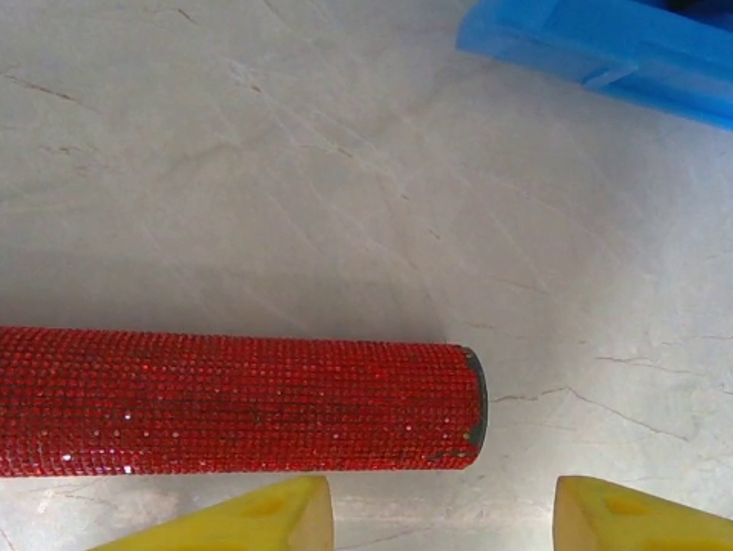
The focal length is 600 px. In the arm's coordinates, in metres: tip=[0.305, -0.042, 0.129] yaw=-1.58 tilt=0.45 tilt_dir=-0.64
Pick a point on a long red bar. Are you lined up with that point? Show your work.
Long red bar: pixel (216, 398)
Spot straight below the gripper: (364, 383)
Gap right in the image ≈ -0.039 m
Gap up in the image ≈ -0.001 m
Image right, in the arm's axes = (cos(yaw), sin(yaw)) = (cos(-1.58), sin(-1.58)) = (-0.009, -1.000)
Image up, in the arm's axes = (-sin(yaw), cos(yaw)) = (1.000, -0.009)
Move = gap right × image right + gap up × image up = -0.039 × (-0.009, -1.000) + (-0.001) × (1.000, -0.009) = (-0.001, 0.039) m
New position = tip + move = (0.305, -0.042) + (-0.001, 0.039) = (0.304, -0.003) m
Distance to move = √((-0.001)² + 0.039²) = 0.039 m
Lined up (within 0.02 m)? 0.039 ≥ 0.02, so no
